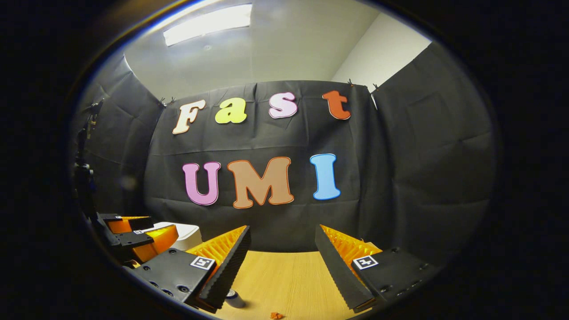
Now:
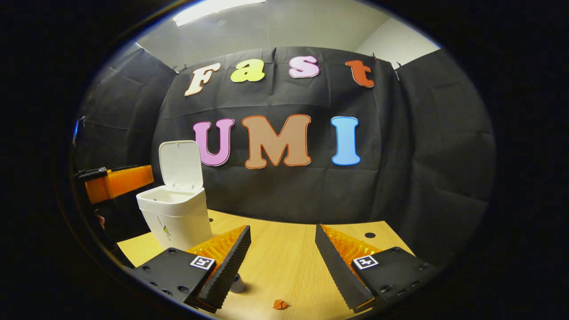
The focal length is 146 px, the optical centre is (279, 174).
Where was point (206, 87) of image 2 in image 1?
[193, 126]
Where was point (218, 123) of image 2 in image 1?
[205, 166]
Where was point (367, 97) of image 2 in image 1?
[343, 130]
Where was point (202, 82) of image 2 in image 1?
[189, 121]
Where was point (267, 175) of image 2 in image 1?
[254, 213]
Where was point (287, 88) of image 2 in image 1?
[268, 130]
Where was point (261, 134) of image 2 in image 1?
[245, 178]
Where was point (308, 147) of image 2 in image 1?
[290, 186]
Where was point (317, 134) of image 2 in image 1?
[298, 173]
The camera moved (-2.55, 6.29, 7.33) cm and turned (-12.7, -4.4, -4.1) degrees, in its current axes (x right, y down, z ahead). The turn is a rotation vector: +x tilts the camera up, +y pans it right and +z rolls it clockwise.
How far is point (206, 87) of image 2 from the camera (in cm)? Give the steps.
Same point in image 1: (193, 126)
Lens distortion: too large to triangulate
Depth ≈ 78.2 cm
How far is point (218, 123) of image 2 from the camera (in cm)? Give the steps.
Same point in image 1: (205, 166)
Lens distortion: too large to triangulate
Depth ≈ 79.3 cm
